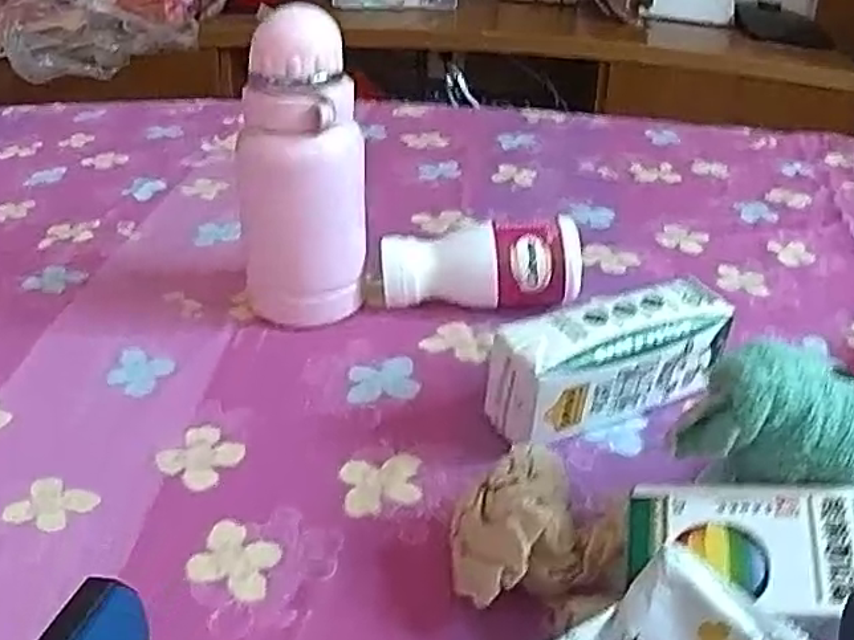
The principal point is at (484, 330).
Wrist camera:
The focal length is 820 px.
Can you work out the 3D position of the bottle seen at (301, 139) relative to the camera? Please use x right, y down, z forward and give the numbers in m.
(-0.090, -0.103, 0.377)
